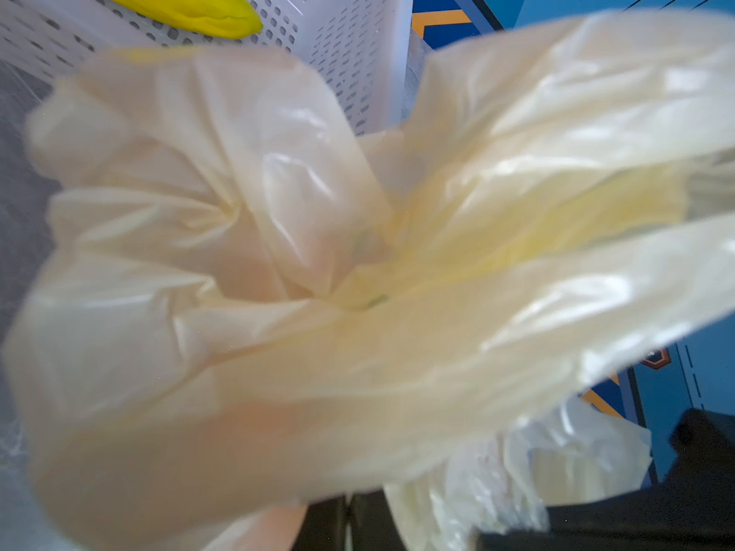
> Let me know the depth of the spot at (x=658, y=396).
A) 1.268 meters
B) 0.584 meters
B
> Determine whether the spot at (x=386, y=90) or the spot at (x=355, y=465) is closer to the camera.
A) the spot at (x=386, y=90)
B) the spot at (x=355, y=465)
B
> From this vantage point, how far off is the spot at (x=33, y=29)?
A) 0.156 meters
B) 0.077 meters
A
